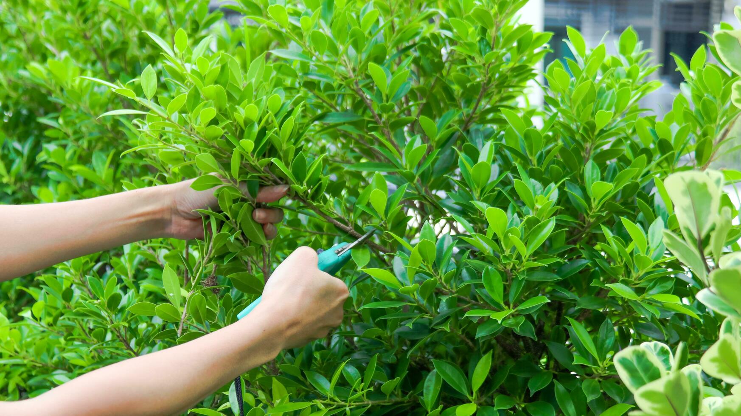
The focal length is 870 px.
required jaw opening for the green leaf located at (695, 200) (cm) = 4
the green leaf located at (695, 200) depth value (cm) = 79
the green leaf located at (695, 200) estimated length (cm) = 6
